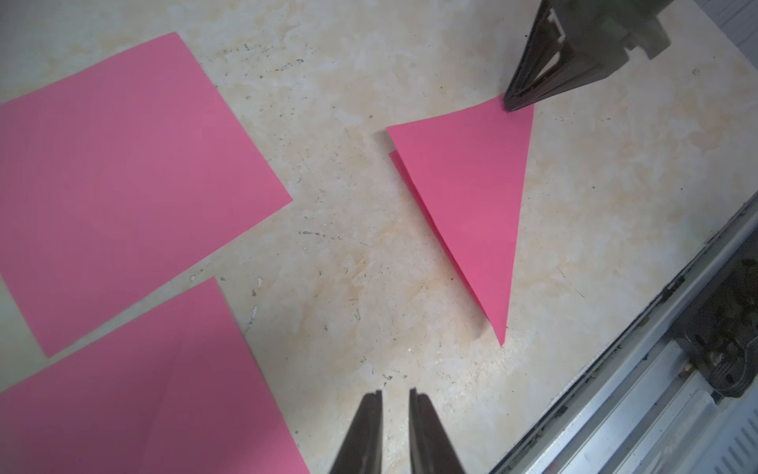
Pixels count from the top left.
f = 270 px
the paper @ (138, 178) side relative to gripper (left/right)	left
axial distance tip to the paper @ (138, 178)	5.6 in
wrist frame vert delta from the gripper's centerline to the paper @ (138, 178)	up: 1.6 in
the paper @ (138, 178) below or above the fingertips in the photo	above
